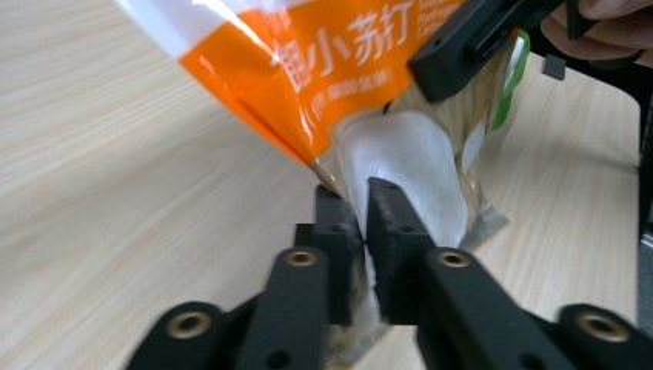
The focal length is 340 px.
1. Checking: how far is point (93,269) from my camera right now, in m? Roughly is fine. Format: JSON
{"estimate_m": 0.15}
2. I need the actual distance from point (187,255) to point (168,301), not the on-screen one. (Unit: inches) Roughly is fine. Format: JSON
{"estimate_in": 1}
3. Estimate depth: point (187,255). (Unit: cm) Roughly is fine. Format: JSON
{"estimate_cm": 16}
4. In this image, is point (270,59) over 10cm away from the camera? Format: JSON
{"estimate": false}
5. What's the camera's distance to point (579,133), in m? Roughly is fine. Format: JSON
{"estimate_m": 0.27}
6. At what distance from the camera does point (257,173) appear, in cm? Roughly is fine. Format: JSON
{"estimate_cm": 20}
